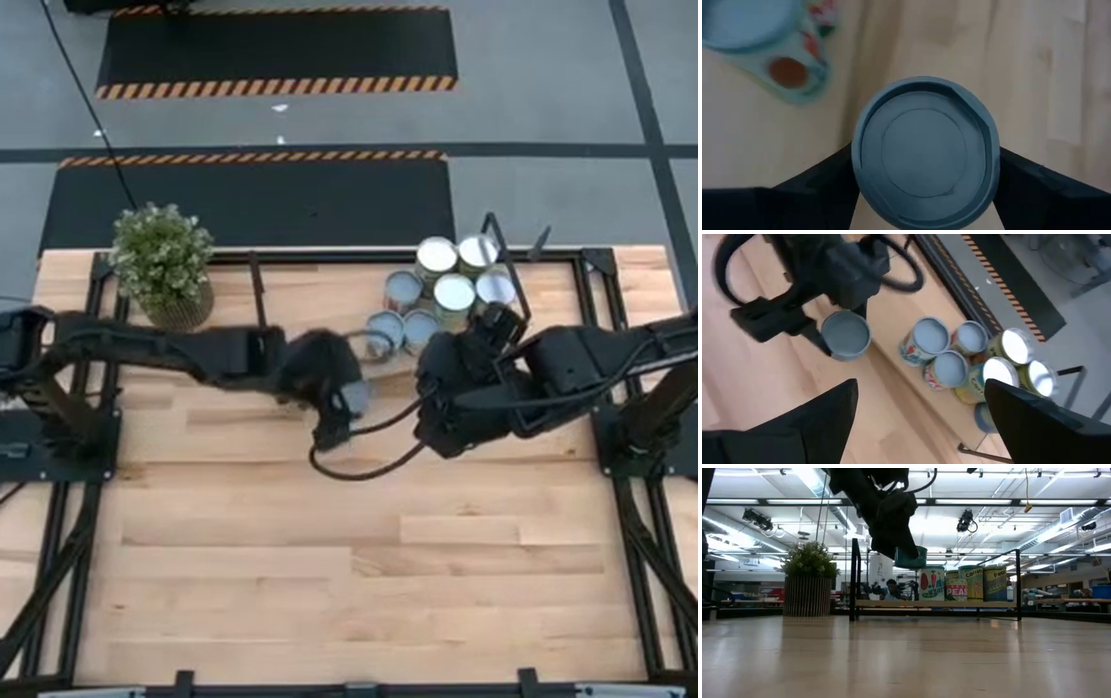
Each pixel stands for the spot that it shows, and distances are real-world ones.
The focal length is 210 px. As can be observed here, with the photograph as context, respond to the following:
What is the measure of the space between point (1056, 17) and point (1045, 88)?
0.389 ft

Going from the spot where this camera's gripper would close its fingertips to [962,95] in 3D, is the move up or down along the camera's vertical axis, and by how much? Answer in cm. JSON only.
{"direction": "up", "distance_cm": 2.9}

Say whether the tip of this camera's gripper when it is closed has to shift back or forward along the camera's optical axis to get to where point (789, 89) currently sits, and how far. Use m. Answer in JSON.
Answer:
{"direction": "forward", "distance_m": 0.058}

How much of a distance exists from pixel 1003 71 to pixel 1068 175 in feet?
0.460

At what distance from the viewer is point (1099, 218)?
49 millimetres

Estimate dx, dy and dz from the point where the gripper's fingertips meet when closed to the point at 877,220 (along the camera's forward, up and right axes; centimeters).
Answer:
(9.1, -8.1, -4.0)

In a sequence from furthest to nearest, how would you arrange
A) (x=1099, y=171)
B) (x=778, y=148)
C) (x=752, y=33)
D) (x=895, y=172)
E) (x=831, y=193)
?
(x=1099, y=171), (x=778, y=148), (x=752, y=33), (x=895, y=172), (x=831, y=193)

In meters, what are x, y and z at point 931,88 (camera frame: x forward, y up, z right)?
(0.098, 0.014, 0.011)

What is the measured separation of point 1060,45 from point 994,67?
0.350 ft

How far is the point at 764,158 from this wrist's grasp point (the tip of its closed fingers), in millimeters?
135

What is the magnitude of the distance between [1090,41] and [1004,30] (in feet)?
0.414

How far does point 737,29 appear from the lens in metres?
0.107

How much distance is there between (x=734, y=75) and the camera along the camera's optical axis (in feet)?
0.586

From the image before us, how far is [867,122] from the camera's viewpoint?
0.303ft

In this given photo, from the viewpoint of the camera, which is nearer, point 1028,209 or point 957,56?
point 1028,209

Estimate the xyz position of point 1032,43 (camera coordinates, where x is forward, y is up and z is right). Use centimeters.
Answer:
(27.7, 10.0, 16.9)

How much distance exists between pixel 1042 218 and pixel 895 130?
62 millimetres

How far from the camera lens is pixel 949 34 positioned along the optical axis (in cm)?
26.9

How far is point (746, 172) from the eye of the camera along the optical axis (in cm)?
15.9

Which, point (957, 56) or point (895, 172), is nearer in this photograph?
point (895, 172)

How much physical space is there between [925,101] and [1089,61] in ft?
0.997

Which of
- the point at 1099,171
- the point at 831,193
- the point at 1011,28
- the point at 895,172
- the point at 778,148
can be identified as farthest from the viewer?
the point at 1011,28

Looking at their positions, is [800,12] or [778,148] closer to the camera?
[800,12]

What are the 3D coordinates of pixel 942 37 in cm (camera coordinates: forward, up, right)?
(26.6, 10.2, 4.5)

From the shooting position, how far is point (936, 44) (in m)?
0.262

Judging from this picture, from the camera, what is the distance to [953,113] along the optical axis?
98 mm

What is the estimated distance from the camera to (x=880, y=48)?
25.3 cm
